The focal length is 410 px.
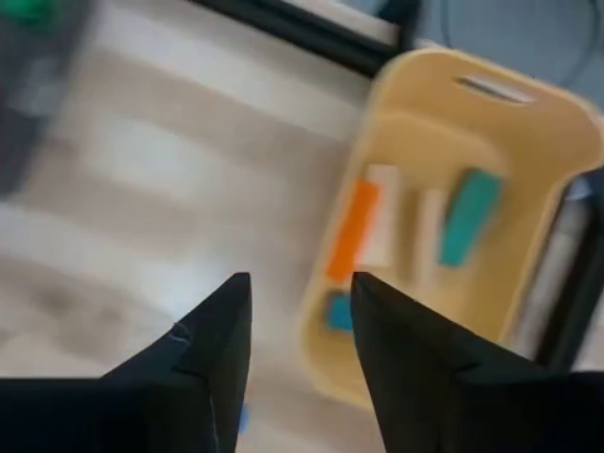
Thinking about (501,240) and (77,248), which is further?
(501,240)

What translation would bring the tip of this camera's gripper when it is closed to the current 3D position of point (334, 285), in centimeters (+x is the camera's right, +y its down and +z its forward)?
(2.1, 2.6, 20.0)

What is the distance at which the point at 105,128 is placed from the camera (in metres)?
0.288

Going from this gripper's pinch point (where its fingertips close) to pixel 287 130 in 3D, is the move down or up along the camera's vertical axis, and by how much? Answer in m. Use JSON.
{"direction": "up", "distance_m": 0.090}

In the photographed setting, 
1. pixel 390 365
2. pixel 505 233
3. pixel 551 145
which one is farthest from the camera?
pixel 505 233

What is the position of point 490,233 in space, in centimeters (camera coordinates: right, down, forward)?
(14.3, 0.5, 32.2)

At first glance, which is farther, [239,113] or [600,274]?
[600,274]

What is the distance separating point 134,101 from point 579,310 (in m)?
0.370

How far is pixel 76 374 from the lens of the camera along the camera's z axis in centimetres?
29.0

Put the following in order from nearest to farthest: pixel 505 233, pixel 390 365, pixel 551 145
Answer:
pixel 390 365 → pixel 551 145 → pixel 505 233

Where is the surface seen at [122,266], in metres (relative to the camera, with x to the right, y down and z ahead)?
(-0.132, 0.029, 0.292)

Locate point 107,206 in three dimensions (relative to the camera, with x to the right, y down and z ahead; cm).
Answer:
(-14.3, -1.4, 29.0)

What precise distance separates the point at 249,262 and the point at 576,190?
25.2 cm

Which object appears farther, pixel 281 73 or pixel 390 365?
pixel 281 73

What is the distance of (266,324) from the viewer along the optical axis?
30.8 centimetres

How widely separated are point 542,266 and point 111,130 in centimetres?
34.8

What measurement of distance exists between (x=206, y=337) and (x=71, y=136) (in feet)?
0.910

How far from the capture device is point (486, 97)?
0.879 ft

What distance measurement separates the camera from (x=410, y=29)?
0.290 m

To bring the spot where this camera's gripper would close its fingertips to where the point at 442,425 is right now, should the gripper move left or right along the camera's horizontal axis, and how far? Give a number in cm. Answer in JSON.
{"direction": "right", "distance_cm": 1.9}

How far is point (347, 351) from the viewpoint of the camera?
1.034ft

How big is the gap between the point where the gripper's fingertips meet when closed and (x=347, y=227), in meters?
0.193

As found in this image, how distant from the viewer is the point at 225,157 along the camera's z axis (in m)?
0.300

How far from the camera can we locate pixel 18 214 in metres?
0.281

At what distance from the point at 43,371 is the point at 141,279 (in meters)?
0.100

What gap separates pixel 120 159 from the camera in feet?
0.951

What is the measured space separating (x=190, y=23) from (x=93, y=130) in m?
0.106
